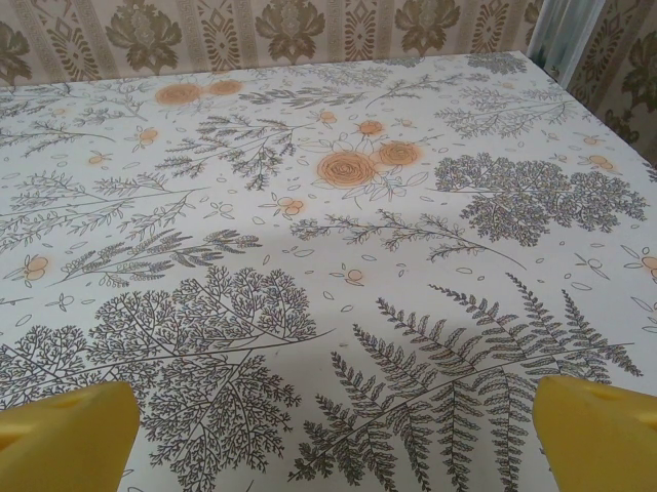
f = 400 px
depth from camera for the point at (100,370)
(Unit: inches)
Roughly 7.0 inches.
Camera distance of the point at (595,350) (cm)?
Roughly 18.3 centimeters.
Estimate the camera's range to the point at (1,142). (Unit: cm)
Roughly 30.2 centimeters.
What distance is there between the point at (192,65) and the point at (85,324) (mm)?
Roughly 316 millimeters.
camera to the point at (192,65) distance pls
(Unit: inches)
Roughly 16.3 inches.
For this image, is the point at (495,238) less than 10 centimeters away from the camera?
No.
